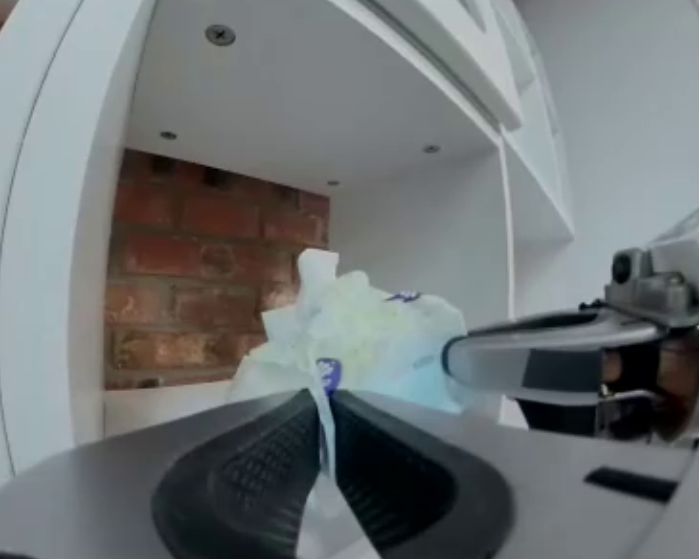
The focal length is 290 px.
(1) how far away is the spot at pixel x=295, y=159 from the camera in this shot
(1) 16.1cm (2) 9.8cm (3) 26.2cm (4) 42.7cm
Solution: (3) 26.2cm
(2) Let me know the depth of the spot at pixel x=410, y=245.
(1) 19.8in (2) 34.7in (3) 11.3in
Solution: (3) 11.3in
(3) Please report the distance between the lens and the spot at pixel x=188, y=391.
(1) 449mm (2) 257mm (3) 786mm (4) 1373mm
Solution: (2) 257mm
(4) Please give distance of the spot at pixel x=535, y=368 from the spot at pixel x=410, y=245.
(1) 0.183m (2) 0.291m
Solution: (1) 0.183m
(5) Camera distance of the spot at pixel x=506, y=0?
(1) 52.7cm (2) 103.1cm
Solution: (1) 52.7cm
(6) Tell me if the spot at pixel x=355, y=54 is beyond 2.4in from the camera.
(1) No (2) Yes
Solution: (2) Yes
